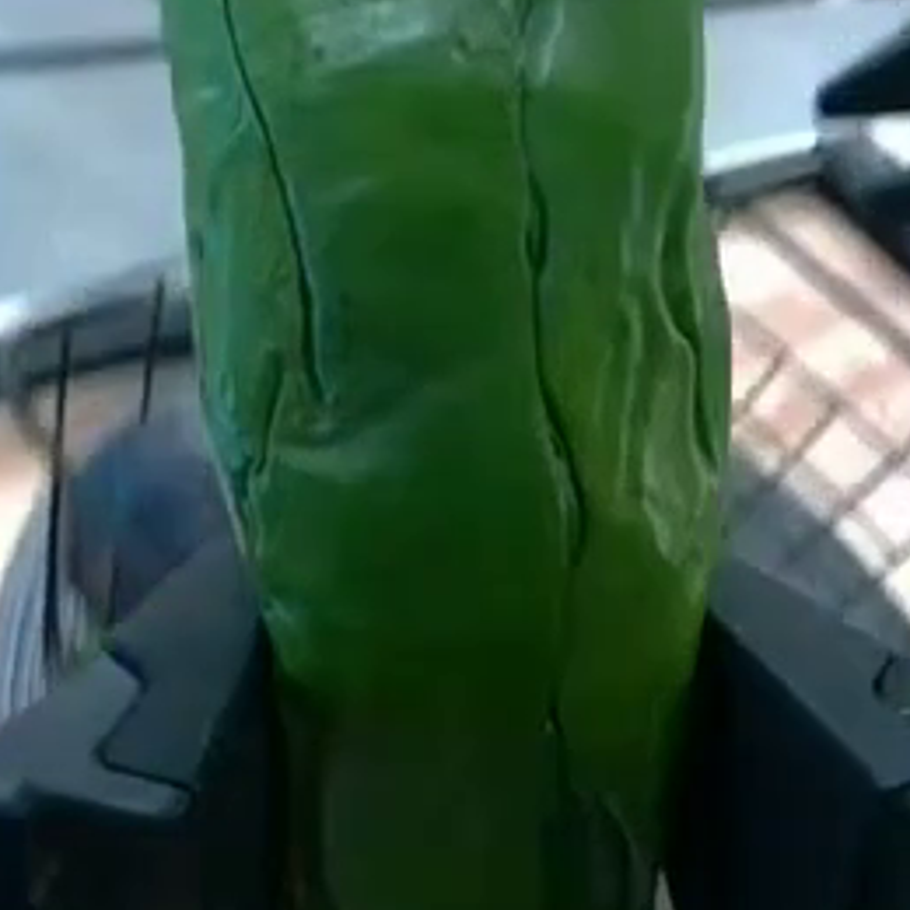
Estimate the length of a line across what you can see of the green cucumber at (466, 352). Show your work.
Physical size ≈ 3.6 cm
Endpoints: (199, 367), (727, 338)
Size in pixels = √((727 − 199)² + (367 − 338)²) = 529 px
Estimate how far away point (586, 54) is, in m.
0.069
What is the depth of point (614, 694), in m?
0.075
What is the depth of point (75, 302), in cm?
43.7
